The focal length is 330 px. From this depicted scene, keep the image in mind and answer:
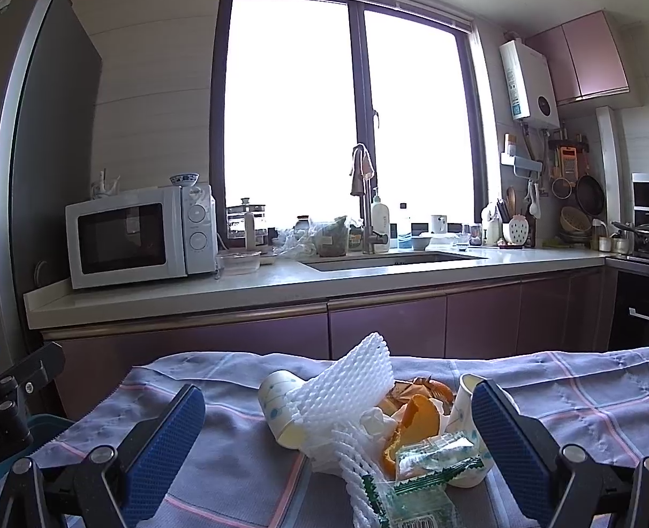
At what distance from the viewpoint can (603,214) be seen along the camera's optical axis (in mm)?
1463

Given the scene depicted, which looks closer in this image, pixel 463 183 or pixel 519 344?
pixel 519 344

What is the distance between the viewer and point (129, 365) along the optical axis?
2.065 ft

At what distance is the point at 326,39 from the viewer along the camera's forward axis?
1385 mm

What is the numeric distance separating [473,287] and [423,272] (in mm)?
188

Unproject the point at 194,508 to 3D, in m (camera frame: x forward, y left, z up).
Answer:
(0.193, 0.107, -0.190)

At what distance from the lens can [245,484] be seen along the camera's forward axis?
228 mm

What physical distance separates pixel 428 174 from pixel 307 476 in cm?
163.0

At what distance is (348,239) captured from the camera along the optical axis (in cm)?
128.1

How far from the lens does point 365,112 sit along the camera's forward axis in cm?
146.6

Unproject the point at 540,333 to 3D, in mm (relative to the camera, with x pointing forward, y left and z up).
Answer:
(1016, -806, -243)

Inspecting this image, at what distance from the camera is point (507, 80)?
1.531 metres

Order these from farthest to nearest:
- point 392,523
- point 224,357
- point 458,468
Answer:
point 224,357
point 458,468
point 392,523

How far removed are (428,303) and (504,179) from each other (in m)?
1.168

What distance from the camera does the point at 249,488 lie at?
0.222 meters

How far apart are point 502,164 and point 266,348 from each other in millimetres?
1575

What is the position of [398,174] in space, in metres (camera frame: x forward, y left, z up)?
(1.574, -0.365, 0.451)

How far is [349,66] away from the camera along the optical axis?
1430 mm

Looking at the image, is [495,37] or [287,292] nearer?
[287,292]

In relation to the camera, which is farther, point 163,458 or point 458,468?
point 458,468

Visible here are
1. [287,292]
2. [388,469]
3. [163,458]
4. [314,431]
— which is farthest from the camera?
[287,292]

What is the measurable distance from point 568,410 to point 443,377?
17.2 centimetres

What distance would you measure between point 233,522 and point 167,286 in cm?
67.8
